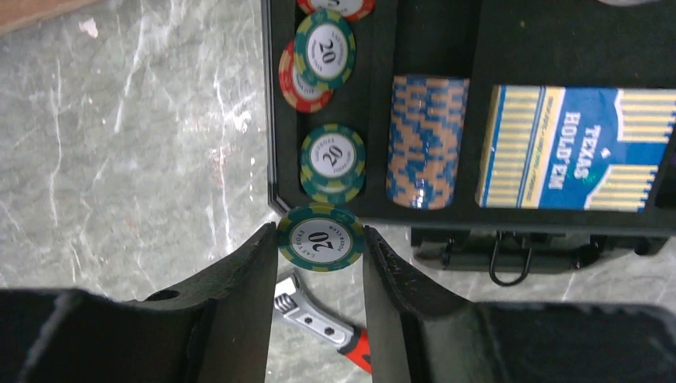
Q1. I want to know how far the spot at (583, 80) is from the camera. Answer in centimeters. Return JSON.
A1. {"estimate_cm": 17.4}

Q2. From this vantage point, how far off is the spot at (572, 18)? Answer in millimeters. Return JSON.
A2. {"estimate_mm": 165}

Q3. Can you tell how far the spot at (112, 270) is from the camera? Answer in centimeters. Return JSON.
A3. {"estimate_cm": 29.4}

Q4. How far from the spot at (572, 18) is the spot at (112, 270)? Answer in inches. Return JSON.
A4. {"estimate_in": 14.5}

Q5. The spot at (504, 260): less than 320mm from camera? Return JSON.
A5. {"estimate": true}

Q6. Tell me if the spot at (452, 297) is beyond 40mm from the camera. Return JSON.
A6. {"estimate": true}

